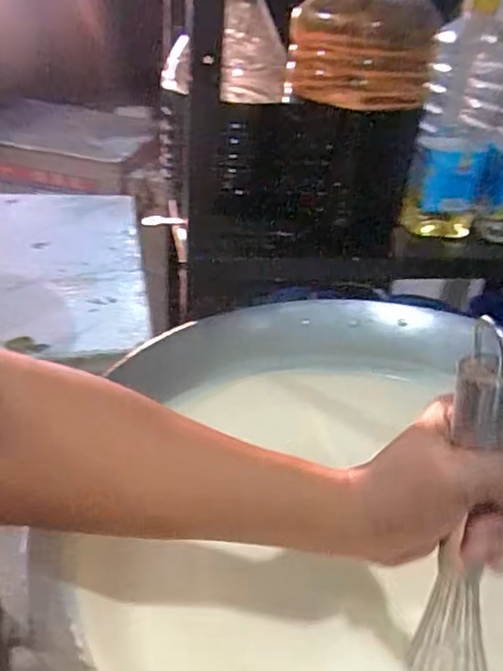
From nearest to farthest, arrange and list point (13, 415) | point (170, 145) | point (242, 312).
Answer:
point (13, 415) < point (242, 312) < point (170, 145)

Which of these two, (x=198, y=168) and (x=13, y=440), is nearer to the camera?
(x=13, y=440)

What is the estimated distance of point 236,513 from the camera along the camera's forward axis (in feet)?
0.99

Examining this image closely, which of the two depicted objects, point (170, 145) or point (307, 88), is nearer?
point (307, 88)

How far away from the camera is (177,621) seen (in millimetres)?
391

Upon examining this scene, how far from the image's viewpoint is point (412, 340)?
676 millimetres

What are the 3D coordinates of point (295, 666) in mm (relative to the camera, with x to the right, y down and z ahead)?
(29, 219, 373)

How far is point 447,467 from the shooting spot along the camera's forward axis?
275 mm

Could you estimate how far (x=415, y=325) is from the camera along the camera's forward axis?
0.68 meters

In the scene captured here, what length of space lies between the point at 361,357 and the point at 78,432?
43.6 centimetres

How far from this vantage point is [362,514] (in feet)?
0.96

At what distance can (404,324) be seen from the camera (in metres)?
0.68

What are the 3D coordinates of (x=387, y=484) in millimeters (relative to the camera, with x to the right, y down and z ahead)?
(68, 75, 288)

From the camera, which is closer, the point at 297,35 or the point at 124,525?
the point at 124,525

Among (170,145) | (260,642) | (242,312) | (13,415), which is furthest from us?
(170,145)

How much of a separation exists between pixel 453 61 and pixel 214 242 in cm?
37.7

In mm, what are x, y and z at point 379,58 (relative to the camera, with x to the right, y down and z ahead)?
(139, -299, 661)

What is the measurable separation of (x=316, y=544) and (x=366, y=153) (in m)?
0.57

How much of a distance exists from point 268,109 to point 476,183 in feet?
0.91

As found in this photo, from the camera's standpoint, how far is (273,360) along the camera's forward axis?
658 millimetres

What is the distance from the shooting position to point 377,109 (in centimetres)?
71.0

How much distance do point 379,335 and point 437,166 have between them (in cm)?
23.2

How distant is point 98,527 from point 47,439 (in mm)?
54
